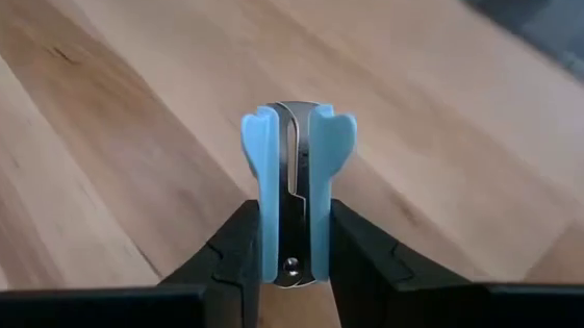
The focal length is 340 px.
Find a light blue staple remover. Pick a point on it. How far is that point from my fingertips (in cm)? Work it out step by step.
Where the fingertips would meet: at (295, 213), depth ≈ 10.9 cm
Light blue staple remover: at (297, 140), depth ≈ 10.3 cm
Ahead = object depth - fingertip depth = 10.3 - 10.9 = -0.6 cm
Right of the fingertips ≈ 0.0 cm
Down from the fingertips ≈ -2.3 cm
Distance = √(ahead² + right² + down²) = √((-0.6)² + 0.0² + (-2.3)²) = 2.4 cm
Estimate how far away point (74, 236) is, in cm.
13.6
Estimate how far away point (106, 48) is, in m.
0.17
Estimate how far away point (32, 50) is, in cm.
17.5
